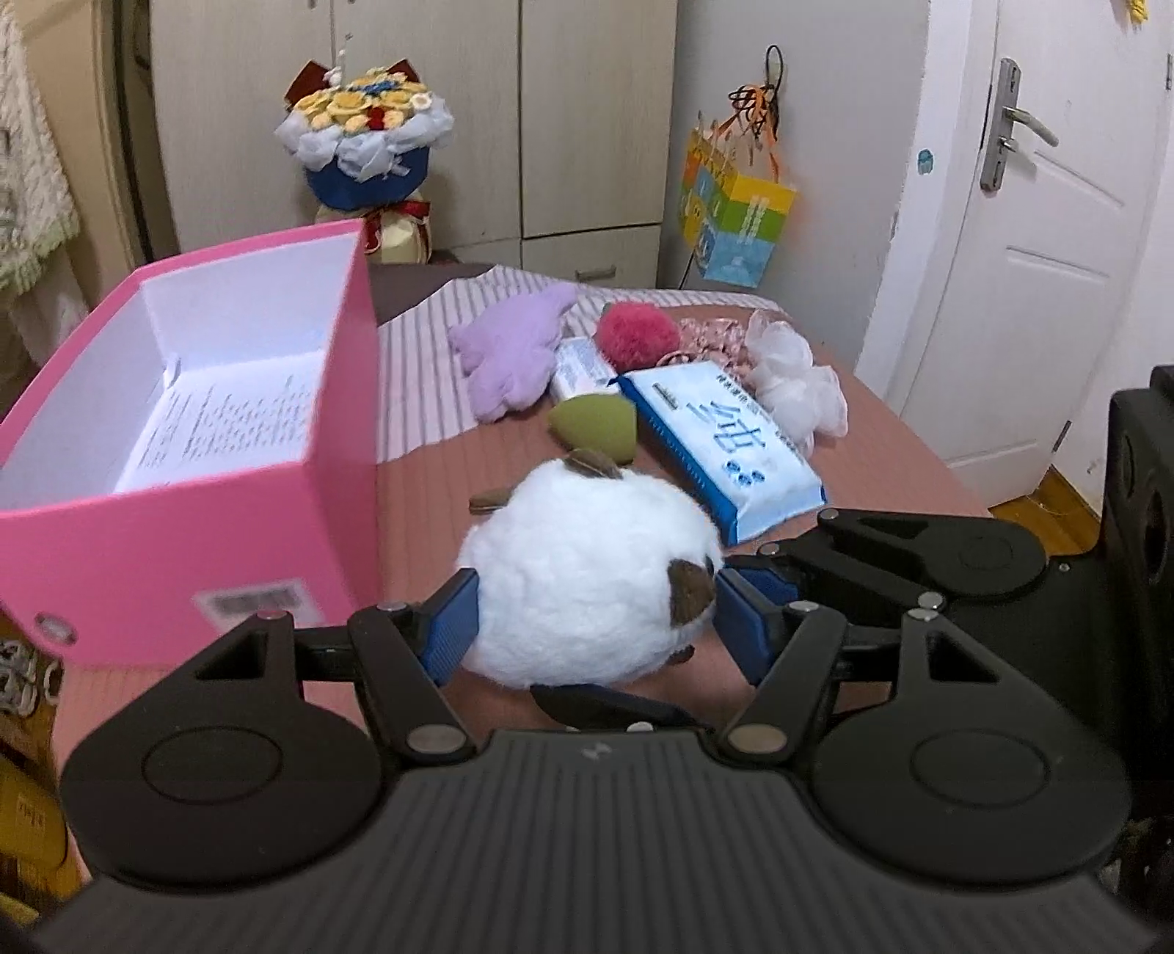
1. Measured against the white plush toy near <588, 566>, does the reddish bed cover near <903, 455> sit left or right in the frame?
Right.
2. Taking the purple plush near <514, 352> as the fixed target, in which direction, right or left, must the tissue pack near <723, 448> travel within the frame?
Left.
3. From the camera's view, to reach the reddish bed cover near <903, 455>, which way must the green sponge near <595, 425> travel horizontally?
Right.
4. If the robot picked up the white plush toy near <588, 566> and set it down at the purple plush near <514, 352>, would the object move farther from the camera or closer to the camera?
Farther.
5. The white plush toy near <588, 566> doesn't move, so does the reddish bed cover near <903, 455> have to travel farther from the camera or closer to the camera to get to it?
Closer.
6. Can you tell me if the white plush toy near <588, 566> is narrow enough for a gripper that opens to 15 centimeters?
Yes.
